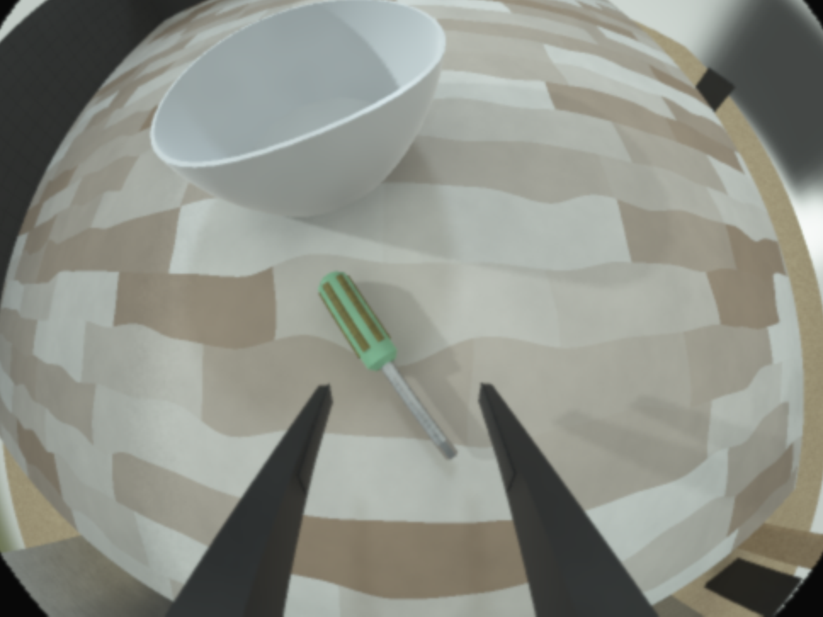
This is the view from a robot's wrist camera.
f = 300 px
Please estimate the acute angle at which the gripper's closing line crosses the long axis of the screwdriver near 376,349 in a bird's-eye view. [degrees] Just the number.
56

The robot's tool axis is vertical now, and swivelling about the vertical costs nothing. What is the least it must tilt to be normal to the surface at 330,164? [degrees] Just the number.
81

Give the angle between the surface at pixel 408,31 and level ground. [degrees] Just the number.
82

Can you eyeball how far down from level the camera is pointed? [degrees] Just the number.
76

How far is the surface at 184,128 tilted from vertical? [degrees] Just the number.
11

